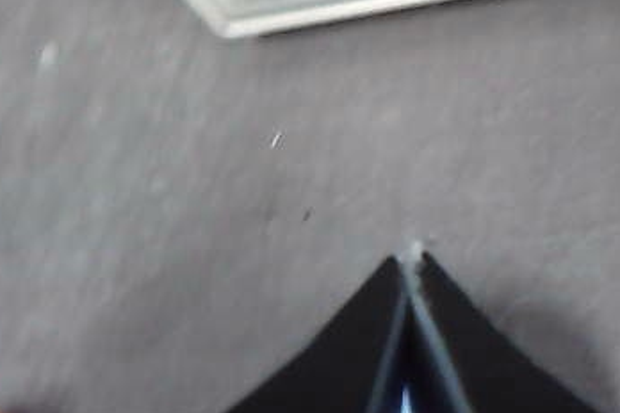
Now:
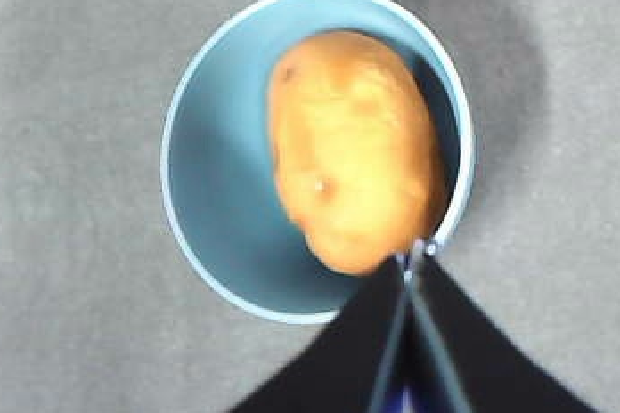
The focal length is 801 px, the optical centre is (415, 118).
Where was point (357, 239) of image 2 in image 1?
out of view
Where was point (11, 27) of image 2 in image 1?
[138, 302]
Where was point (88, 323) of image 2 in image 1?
out of view
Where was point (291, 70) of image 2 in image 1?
hidden
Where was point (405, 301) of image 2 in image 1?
on the gripper
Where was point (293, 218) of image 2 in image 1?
out of view
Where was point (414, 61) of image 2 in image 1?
hidden
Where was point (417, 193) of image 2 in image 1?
out of view
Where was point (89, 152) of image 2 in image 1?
out of view
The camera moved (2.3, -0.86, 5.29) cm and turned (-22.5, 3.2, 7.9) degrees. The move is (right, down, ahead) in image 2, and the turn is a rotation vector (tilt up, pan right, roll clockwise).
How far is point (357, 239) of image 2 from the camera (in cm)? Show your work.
In image 1: out of view, so can't triangulate
Depth: about 27.3 cm
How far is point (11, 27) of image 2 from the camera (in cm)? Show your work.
In image 1: (138, 302)
Lens distortion: small
Without the rotation = (138, 302) rotated by (22.5, -3.2, -7.9) degrees = (99, 24)
Shift in x = 99 - 11 = 88 px
Pixels from centre = 99 - 415 = -316 px
Depth = (focal length * move right - pixels from centre * move ahead) / shift = (801 * 2.3 - (-316) * 5.29) / 88 = (1842.3 - (-1671.64)) / 88 = 3513.94 / 88 = 39.9 cm
